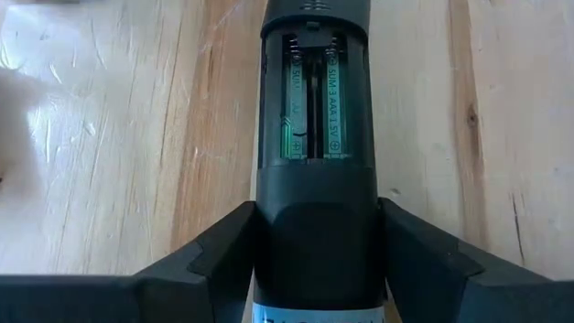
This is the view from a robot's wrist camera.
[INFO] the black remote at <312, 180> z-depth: 87 millimeters
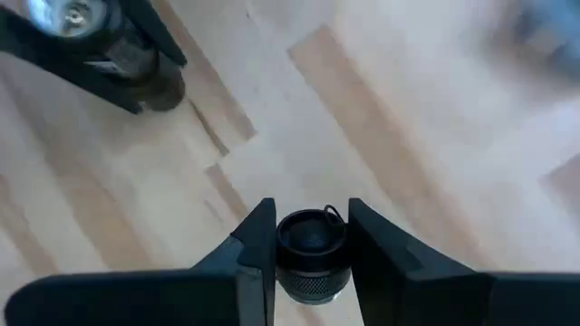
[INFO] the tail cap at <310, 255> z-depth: 87 millimeters
